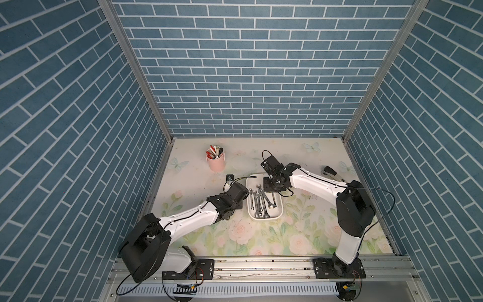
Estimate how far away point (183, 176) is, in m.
1.051
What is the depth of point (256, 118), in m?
1.155
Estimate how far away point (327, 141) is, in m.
1.231
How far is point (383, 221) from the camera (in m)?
0.936
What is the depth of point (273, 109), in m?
1.100
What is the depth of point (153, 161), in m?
1.087
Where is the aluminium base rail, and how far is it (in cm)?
(266, 267), 76.6 cm
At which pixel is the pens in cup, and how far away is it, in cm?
(215, 152), 103.2 cm
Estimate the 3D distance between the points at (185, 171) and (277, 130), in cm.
63.0
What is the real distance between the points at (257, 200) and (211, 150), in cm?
36.8
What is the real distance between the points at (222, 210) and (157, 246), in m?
0.219
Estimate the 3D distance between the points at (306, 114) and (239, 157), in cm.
48.3
